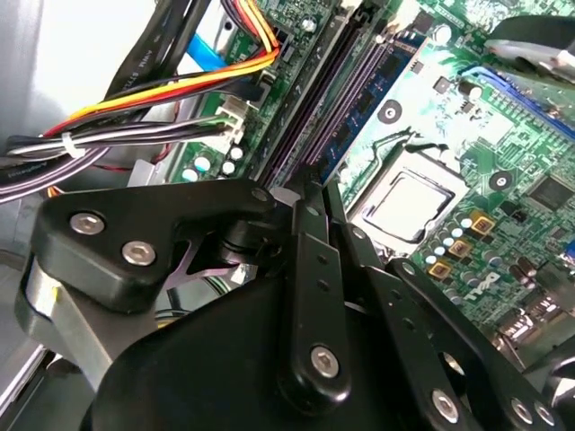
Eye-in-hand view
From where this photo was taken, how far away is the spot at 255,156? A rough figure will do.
7 in
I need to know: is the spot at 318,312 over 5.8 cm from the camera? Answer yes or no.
yes
